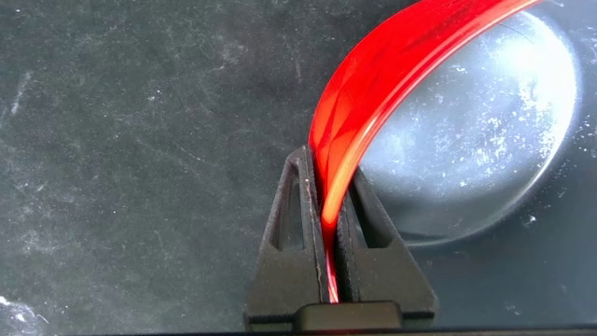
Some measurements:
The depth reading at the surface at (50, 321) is 18 cm.
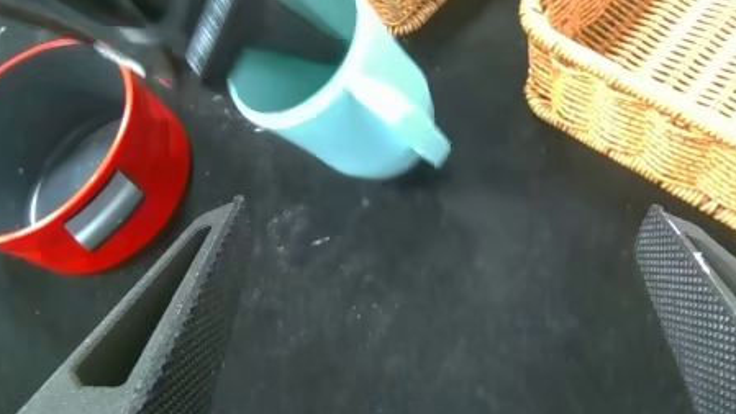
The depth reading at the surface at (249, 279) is 33 cm.
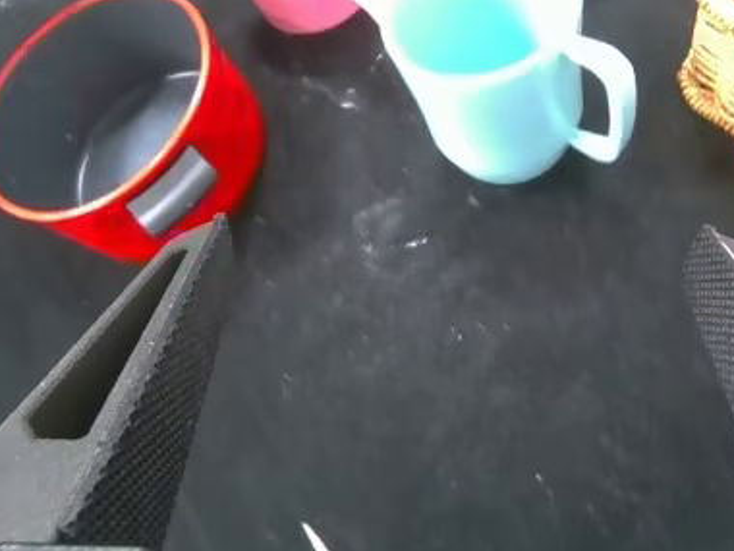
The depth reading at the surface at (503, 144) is 27 cm.
